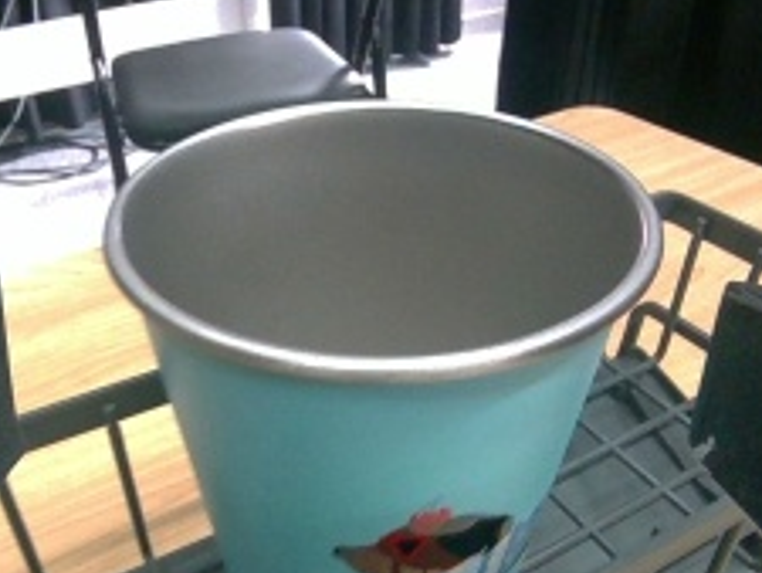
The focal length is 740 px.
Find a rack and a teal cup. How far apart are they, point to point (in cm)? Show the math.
Rack: pixel (651, 564), depth ≈ 12.9 cm
Teal cup: pixel (381, 259), depth ≈ 16.1 cm
Difference across the image ≈ 7.0 cm
Depth difference = 16.1 - 12.9 = 3.2 cm
Distance = √(difference across the image² + depth difference²) = √(7.0² + 3.2²) = 7.7 cm
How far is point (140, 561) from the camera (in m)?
0.247
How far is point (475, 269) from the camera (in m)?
0.151
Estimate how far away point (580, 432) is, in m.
0.237
